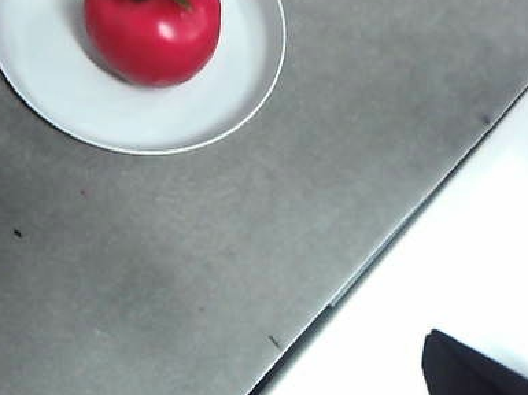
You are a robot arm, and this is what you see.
[request] If a crop mistakenly cut the tomato near (155, 41) out of the photo, which half was kept, right or left?
[reply] Right
[request] If the robot turned its wrist camera as little as possible so that the tomato near (155, 41) just slipped out of view, would it turn left or right?
[reply] Right
